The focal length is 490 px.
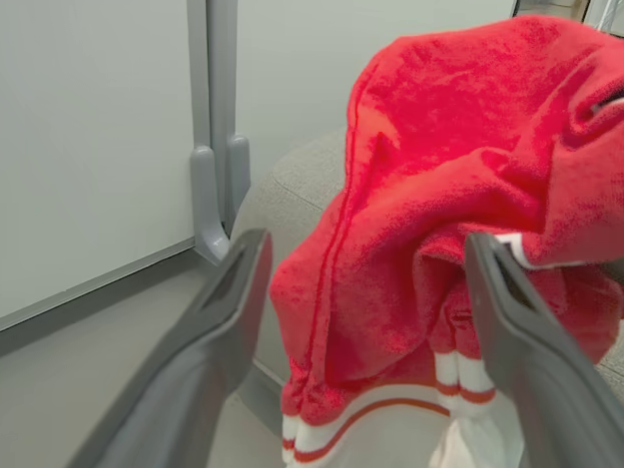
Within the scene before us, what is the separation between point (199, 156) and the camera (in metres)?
0.723

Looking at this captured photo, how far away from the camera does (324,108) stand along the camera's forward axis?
893mm

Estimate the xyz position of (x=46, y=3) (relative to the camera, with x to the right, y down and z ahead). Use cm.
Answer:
(-26.4, -23.1, 50.1)

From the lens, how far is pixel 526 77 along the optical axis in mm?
141

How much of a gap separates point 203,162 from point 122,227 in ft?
0.471

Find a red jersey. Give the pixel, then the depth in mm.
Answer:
(473, 136), 147 mm

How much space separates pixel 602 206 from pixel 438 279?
47 millimetres

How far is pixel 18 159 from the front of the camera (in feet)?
1.833

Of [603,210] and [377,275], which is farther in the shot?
[377,275]

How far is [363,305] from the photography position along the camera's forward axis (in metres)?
0.140

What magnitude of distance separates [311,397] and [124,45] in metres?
0.554

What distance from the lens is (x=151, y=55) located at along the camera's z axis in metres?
0.613

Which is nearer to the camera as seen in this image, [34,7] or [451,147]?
[451,147]

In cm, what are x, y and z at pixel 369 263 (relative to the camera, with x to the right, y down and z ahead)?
(1.7, 0.8, 13.7)

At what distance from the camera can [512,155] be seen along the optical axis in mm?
132

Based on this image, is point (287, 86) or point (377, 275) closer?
point (377, 275)

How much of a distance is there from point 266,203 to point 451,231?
351 millimetres

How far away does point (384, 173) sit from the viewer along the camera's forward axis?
0.488ft
